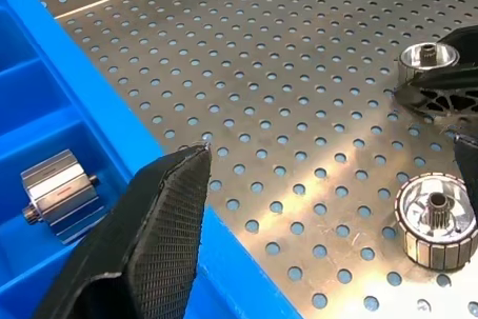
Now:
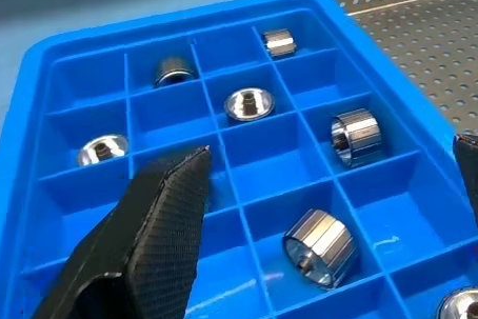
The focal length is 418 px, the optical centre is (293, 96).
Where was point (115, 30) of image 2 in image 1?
out of view
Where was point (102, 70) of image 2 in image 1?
out of view
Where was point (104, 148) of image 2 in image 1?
out of view
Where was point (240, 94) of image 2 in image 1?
out of view
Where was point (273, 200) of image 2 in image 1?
out of view
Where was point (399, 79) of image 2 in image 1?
[108, 98]
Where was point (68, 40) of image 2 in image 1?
out of view
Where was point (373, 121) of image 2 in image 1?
[77, 170]
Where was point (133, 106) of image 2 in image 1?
out of view
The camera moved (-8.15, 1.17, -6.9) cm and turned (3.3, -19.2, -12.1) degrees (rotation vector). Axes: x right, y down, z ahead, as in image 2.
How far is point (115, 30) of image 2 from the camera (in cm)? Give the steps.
Match in image 1: out of view, so can't triangulate
Estimated depth ≈ 30.4 cm
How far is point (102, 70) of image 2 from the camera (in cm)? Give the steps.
Match in image 1: out of view, so can't triangulate
Estimated depth ≈ 30.9 cm
